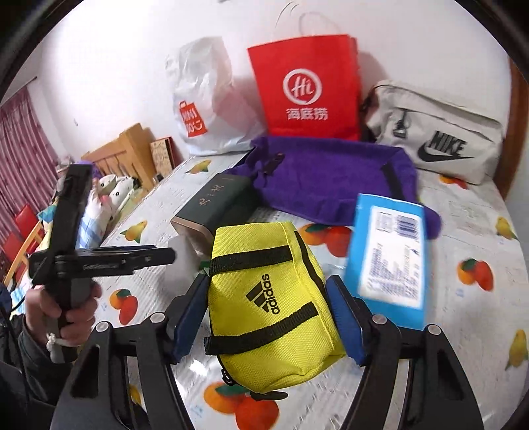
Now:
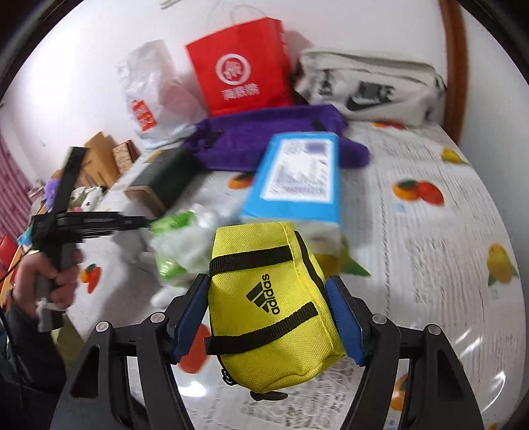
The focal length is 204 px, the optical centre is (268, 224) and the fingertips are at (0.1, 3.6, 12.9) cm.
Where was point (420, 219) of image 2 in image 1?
[472, 306]
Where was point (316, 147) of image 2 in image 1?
[407, 225]
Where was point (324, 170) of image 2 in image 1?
[416, 263]
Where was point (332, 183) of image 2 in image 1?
[422, 278]
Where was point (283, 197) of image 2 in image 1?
[379, 296]
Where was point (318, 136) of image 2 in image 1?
[407, 209]
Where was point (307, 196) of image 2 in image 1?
[401, 297]
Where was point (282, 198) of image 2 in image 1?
[378, 297]
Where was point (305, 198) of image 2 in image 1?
[399, 299]
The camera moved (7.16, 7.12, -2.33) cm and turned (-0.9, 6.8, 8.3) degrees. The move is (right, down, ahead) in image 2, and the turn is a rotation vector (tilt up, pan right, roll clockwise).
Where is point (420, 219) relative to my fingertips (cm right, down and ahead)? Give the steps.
Same point in image 1: (472, 306)
Lens distortion: too large to triangulate
Depth by eye ≈ 19.8 cm
Right of the camera ≈ 18.3 cm
Down from the camera ≈ -0.6 cm
From the fingertips = (right, down, depth) - fingertips = (18.3, -0.6, 19.8) - (0.1, 3.6, 12.9) = (18.2, -4.2, 6.9) cm
Between the fingers? no
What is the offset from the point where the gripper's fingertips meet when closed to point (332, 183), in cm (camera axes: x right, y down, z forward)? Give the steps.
Same point in image 1: (422, 278)
Lens distortion: too large to triangulate
Depth by eye ≈ 18.5 cm
Right of the camera ≈ 6.0 cm
Down from the camera ≈ -3.9 cm
From the fingertips = (right, down, depth) - fingertips = (6.0, -3.9, 18.5) - (0.1, 3.6, 12.9) = (5.9, -7.5, 5.6) cm
Between the fingers? no
